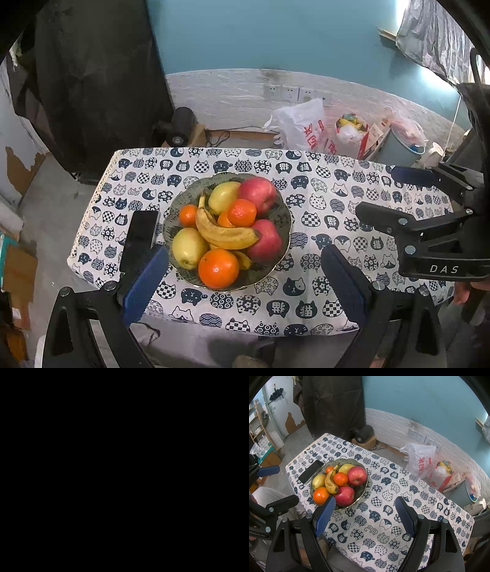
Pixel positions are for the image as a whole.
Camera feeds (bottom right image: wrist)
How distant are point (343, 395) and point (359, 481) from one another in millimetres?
717

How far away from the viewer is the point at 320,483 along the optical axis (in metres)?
0.328

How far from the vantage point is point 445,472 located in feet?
1.593

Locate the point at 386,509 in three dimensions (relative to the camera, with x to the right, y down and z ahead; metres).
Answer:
(0.074, 0.125, 0.306)

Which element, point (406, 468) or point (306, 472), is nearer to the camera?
point (306, 472)

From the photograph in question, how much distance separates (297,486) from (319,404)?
1.918ft

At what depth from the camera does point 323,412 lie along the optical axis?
0.560 m

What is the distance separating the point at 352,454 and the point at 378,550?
0.450m

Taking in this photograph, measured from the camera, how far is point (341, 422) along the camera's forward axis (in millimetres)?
725

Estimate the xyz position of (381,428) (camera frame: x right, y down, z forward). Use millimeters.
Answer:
(167, -483, 893)

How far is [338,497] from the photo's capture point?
11.07 inches

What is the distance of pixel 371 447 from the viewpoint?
1.028 m

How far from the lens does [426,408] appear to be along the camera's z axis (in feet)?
1.486

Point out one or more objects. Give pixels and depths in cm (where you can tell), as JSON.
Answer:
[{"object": "banana", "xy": [329, 481], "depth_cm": 29.9}, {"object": "black phone", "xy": [310, 471], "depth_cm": 43.1}, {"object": "rubbish bin", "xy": [462, 493]}, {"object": "patterned bowl", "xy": [361, 493], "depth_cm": 31.0}]

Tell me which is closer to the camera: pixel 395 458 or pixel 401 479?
pixel 401 479

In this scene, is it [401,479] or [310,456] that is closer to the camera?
[401,479]

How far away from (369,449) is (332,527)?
0.894 m

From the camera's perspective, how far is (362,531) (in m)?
0.264
